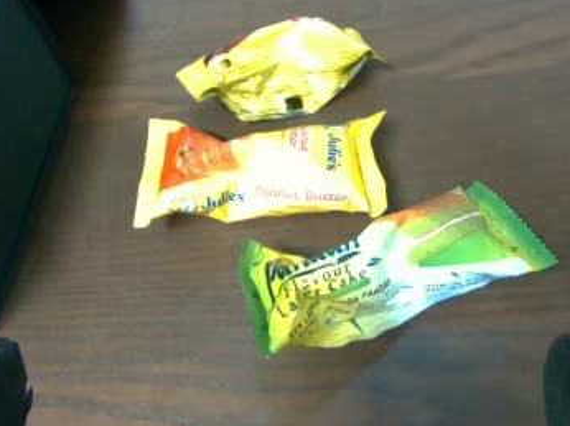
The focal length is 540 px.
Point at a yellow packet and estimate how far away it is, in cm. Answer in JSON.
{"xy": [294, 170], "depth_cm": 25.2}
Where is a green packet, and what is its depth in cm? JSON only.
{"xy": [437, 249], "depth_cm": 20.9}
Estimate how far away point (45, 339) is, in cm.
24.0
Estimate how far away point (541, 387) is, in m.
0.19
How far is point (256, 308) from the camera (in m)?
0.20
